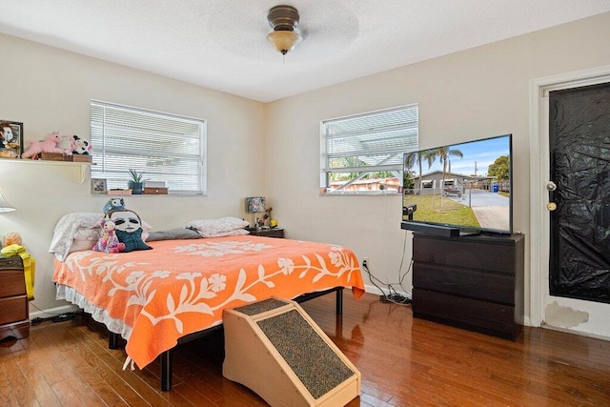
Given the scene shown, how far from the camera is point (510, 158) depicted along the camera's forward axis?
2.62m

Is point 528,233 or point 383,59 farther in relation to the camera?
point 383,59

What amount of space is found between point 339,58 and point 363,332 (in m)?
2.57

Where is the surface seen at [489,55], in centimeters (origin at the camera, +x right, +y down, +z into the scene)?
(166, -133, 312)

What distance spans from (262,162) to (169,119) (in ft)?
4.69

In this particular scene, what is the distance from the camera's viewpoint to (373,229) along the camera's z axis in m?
3.94

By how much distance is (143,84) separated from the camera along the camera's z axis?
3.78m

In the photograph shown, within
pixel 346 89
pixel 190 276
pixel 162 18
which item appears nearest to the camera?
pixel 190 276

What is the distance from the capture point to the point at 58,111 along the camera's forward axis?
3191 millimetres

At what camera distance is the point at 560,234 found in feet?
9.39

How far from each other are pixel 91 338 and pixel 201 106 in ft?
9.21

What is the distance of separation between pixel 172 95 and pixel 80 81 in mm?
927

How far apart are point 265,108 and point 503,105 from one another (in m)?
3.14

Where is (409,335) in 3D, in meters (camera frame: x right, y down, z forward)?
(0.81, 1.02, 2.71)

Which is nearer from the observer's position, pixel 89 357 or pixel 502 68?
pixel 89 357

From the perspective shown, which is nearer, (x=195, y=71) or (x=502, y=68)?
(x=502, y=68)

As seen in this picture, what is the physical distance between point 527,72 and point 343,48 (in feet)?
5.16

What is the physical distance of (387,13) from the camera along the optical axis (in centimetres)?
260

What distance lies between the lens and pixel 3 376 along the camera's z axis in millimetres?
2041

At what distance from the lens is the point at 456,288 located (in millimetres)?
2832

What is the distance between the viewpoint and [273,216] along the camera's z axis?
499 centimetres

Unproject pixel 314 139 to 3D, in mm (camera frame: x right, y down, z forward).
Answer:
(118, -830, 4520)

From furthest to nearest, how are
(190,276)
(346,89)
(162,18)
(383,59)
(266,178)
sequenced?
1. (266,178)
2. (346,89)
3. (383,59)
4. (162,18)
5. (190,276)
